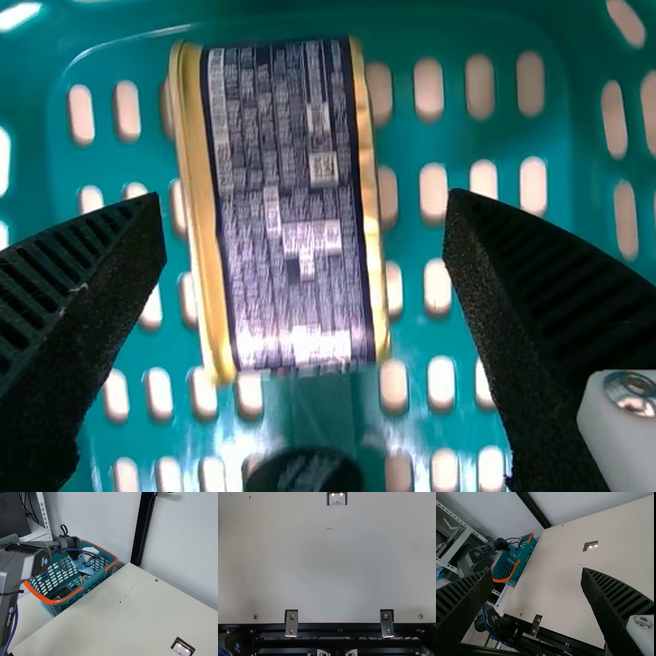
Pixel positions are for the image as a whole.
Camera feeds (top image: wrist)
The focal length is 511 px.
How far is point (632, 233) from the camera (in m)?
0.16
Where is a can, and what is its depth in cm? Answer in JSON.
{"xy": [286, 209], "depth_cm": 13.2}
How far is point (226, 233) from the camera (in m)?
0.13
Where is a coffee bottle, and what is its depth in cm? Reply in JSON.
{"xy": [307, 482], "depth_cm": 15.7}
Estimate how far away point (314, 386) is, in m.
0.19
